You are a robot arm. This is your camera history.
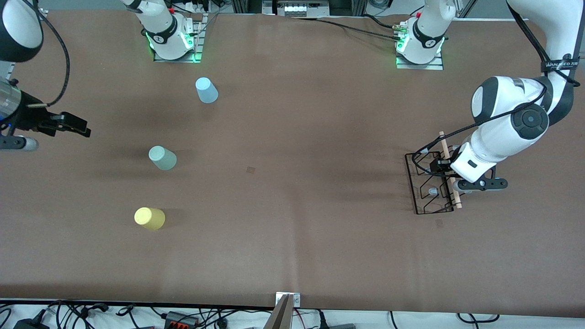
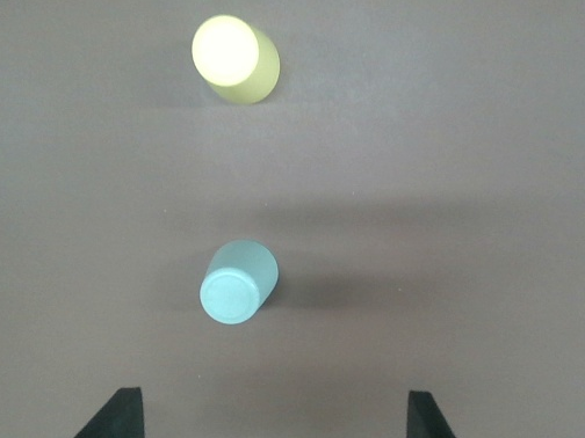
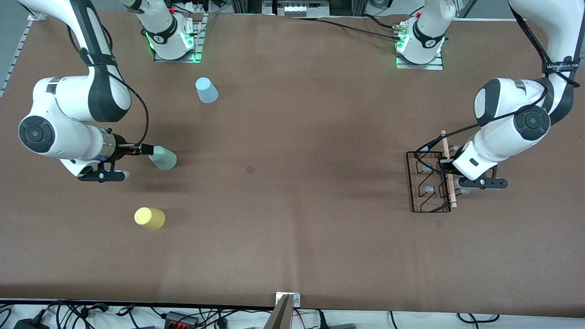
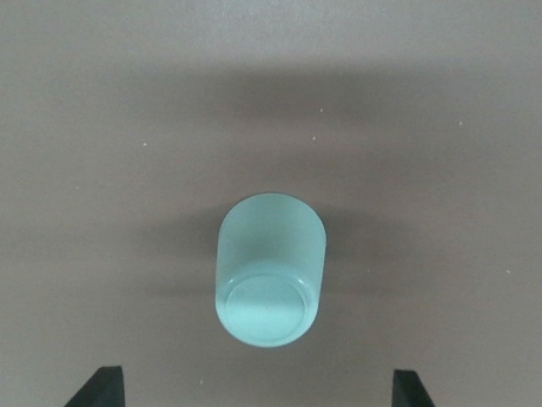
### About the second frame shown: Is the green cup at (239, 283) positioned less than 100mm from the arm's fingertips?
Nope.

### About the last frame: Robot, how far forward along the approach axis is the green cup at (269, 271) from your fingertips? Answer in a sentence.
In the gripper's forward direction, the gap from the tips to the green cup at (269, 271) measures 80mm.

